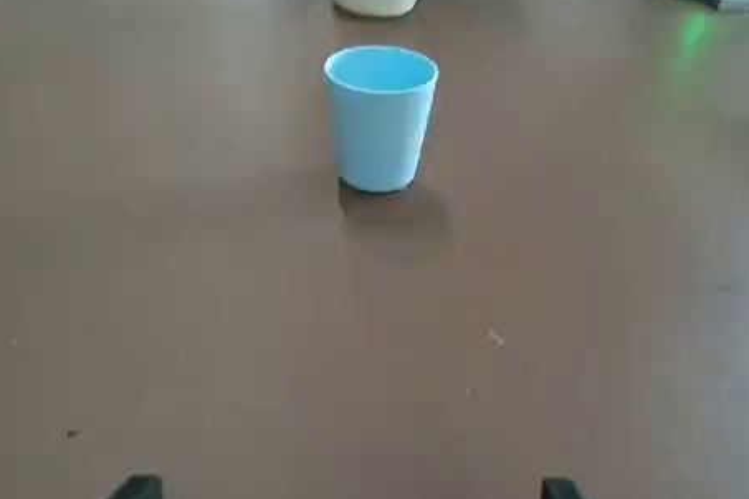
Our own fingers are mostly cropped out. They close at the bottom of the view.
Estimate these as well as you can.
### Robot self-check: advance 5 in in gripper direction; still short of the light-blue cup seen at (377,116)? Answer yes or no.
yes

